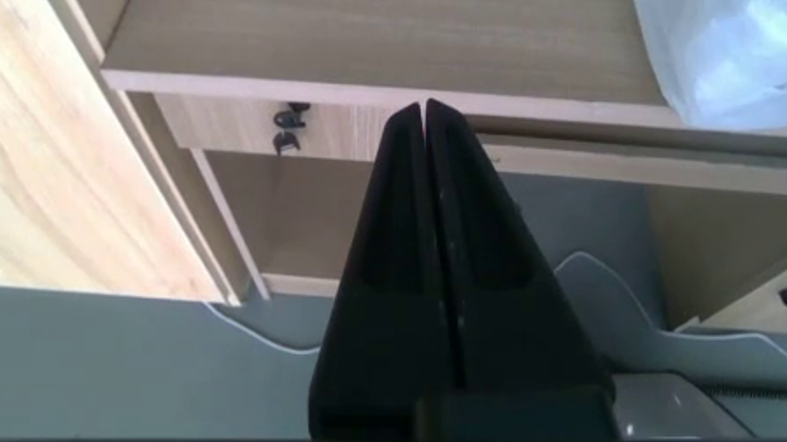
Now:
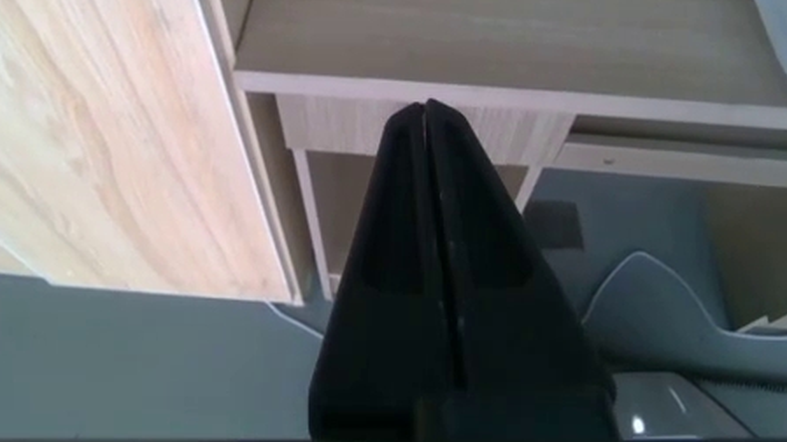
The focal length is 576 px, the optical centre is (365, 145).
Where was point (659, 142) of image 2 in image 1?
[542, 141]
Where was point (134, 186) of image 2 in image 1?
[37, 185]
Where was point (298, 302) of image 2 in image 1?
[235, 302]
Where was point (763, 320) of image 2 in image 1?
[695, 319]
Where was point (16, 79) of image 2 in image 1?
out of view
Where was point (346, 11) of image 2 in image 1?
[220, 10]
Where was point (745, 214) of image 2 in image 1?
[682, 214]
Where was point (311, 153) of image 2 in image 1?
[208, 152]
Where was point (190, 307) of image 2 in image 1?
[129, 307]
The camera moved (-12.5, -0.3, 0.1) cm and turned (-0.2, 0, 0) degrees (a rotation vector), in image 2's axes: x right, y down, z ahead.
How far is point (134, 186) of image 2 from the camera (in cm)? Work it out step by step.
In image 1: (37, 185)
Lens distortion: small
With the camera's turn undone = (37, 185) rotated by (0.2, 0, 0) degrees = (37, 183)
Disparity in x = 37 - 134 = -97 px
Pixels from centre = 37 - 365 = -328 px
Depth = (focal length · move right - pixels from centre · move ahead) / disparity = (576 · (-12.5) - (-328) · 0.1) / (-97) = (-7200 - (-32.8)) / (-97) = -7167.2 / (-97) = 73.9 cm
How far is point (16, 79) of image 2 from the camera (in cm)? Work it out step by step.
In image 1: out of view, so can't triangulate
Estimated depth ≈ 56.2 cm
